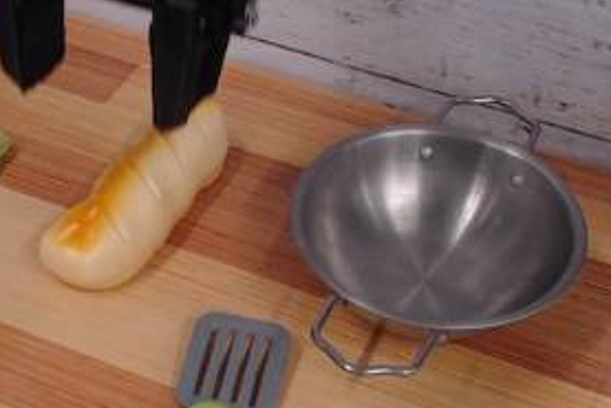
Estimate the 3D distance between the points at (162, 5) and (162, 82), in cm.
2.8
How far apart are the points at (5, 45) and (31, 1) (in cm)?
1.7
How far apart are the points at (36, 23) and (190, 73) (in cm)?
6.5
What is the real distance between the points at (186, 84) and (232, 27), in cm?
2.4
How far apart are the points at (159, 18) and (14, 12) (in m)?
0.056
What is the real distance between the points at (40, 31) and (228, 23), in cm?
7.7
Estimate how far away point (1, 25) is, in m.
0.429
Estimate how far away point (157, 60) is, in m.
0.405
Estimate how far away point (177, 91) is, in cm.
40.9
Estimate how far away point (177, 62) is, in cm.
40.1
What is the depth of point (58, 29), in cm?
45.3
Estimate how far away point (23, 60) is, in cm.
43.9
